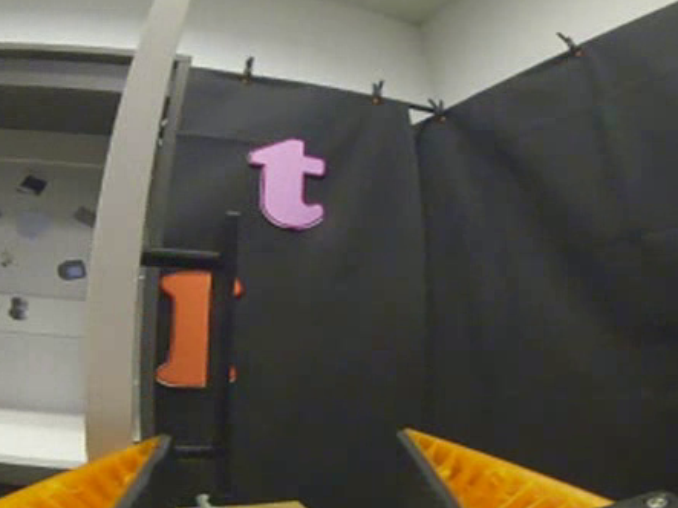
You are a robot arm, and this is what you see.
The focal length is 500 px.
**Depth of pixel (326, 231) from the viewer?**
1.156 meters

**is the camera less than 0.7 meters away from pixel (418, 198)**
no

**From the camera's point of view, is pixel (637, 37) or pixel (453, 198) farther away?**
pixel (453, 198)

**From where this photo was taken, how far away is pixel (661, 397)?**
0.678 meters

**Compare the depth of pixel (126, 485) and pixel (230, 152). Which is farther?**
pixel (230, 152)

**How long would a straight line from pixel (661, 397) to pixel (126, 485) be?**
0.872 meters

